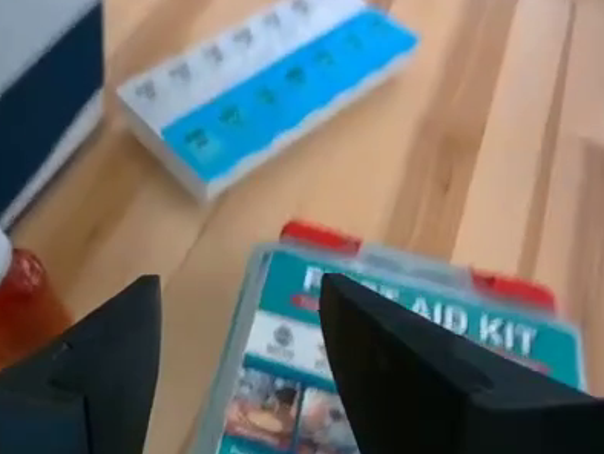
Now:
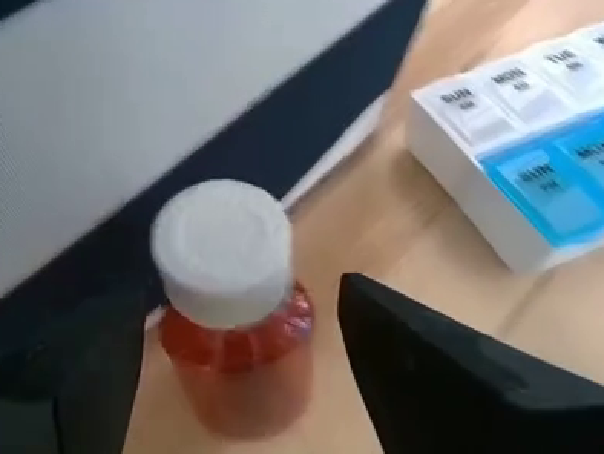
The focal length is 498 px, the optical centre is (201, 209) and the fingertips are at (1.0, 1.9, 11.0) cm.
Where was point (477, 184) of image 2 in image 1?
[164, 149]
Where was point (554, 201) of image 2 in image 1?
[205, 152]
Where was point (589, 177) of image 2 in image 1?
[226, 133]
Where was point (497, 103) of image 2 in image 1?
[171, 91]
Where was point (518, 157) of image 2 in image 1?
[184, 126]
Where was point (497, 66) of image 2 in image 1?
[174, 62]
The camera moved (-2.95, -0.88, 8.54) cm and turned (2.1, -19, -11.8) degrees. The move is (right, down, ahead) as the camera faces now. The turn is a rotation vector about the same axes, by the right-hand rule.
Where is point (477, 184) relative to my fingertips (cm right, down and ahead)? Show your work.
In image 1: (164, 149)
Lens distortion: small
Without the rotation = (164, 149) rotated by (-2.1, 19, 11.8) degrees = (343, 177)
Parallax in x = 343 − 477 = -134 px
Pixels from centre = 343 − 201 = 142 px
Depth = (focal length × move right − pixels from centre × move ahead) / parallax = (498 × (-2.95) − 142 × 8.54) / (-134) = (-1469.1 − 1212.68) / (-134) = -2681.78 / (-134) = 20.0 cm
Right of the camera = (x − centre x) × depth / focal length = (477 − 201) × 20.0 / 498 = 11.1 cm
Down from the camera = (y − centre y) × depth / focal length = (184 − 209) × 20.0 / 498 = -1.0 cm
Offset = (right, down, depth) − fingertips = (11.1, -1.0, 20.0) − (1.0, 1.9, 11.0) = (10.1, -2.9, 9.0) cm
Between the fingers? no
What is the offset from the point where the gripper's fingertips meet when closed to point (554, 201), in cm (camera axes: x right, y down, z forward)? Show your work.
In image 1: (205, 152)
Lens distortion: small
Without the rotation = (205, 152) rotated by (-2.1, 19, 11.8) degrees = (386, 187)
Parallax in x = 386 − 554 = -168 px
Pixels from centre = 386 − 201 = 185 px
Depth = (focal length × move right − pixels from centre × move ahead) / parallax = (498 × (-2.95) − 185 × 8.54) / (-168) = (-1469.1 − 1579.9) / (-168) = -3049 / (-168) = 18.1 cm
Right of the camera ≈ 13.0 cm
Down from the camera ≈ -0.3 cm
Offset = (right, down, depth) − fingertips = (13.0, -0.3, 18.1) − (1.0, 1.9, 11.0) = (12.0, -2.2, 7.1) cm
Between the fingers? no
